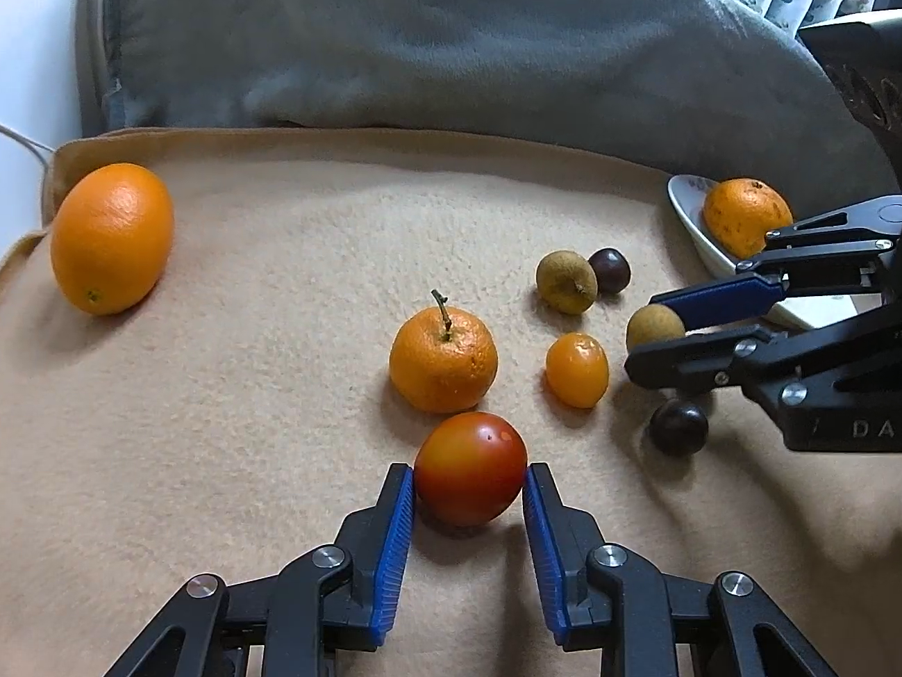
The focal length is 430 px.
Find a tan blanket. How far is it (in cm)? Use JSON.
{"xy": [236, 427], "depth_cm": 12.8}
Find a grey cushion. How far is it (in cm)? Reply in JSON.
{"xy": [410, 28], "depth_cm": 19.1}
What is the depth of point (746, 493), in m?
0.148
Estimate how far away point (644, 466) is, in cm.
15.0
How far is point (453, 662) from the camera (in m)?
0.096
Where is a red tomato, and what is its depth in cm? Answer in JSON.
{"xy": [469, 468], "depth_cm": 10.9}
